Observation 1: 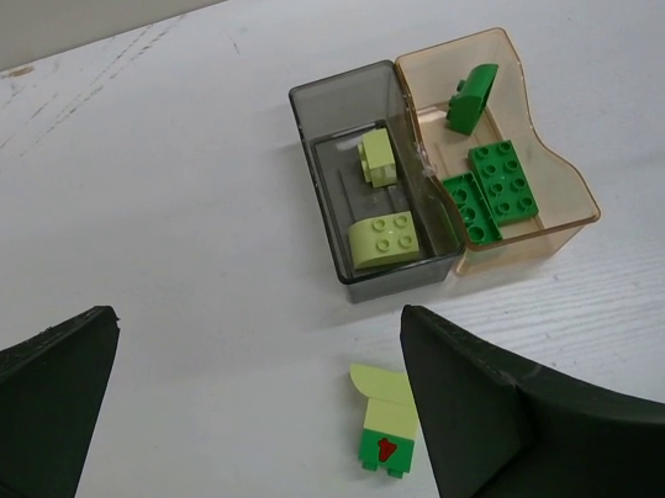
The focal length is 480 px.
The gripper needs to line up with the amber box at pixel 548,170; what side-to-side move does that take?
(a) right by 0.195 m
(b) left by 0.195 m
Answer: (a) right by 0.195 m
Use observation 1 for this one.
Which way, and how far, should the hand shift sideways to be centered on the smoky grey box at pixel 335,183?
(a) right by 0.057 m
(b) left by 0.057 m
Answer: (a) right by 0.057 m
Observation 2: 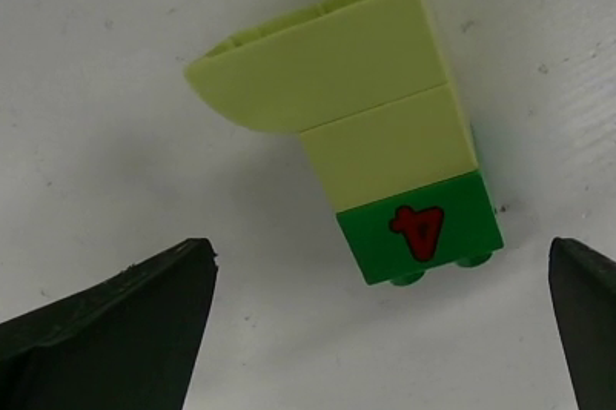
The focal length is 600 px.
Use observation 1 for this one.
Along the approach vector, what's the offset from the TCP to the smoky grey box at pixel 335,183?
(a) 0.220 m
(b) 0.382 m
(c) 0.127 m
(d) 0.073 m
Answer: (a) 0.220 m
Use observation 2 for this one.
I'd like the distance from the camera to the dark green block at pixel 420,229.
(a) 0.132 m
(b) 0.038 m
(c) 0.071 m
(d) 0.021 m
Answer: (a) 0.132 m
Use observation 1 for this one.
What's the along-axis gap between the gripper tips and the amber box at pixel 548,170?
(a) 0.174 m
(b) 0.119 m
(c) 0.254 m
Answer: (a) 0.174 m
